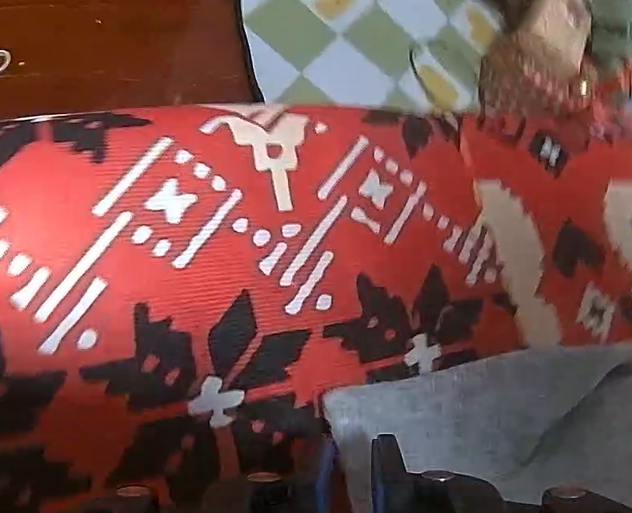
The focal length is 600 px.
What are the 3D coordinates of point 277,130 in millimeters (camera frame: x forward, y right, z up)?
(219, -15, 47)

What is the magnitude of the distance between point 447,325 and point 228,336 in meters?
0.088

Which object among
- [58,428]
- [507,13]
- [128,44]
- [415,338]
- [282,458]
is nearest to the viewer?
[58,428]

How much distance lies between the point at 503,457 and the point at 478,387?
0.084 ft

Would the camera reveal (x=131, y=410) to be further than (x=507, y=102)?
No

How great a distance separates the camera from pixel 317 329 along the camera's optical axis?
0.660ft

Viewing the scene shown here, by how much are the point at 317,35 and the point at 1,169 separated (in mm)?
819

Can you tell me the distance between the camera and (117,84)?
0.748m

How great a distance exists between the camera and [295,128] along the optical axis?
8.80 inches

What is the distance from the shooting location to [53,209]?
0.172m

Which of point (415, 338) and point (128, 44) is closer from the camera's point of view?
point (415, 338)

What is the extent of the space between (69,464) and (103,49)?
2.401 ft

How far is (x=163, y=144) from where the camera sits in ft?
0.643

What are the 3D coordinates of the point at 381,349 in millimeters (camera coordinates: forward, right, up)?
(209, 23, -33)

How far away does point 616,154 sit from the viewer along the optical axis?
1.060 feet

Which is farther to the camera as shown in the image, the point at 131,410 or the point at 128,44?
the point at 128,44

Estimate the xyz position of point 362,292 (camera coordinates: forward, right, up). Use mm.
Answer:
(213, 17, -13)

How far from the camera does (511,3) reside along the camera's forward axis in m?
1.132

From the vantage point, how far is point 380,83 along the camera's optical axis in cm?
93.9

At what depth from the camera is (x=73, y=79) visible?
2.368 ft

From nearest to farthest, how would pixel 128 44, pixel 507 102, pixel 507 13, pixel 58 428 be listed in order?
pixel 58 428 → pixel 128 44 → pixel 507 102 → pixel 507 13

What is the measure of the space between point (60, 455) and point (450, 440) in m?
0.121
